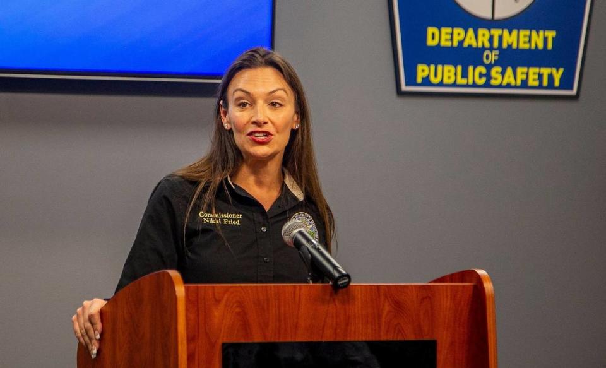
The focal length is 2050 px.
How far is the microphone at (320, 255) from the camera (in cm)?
347.7
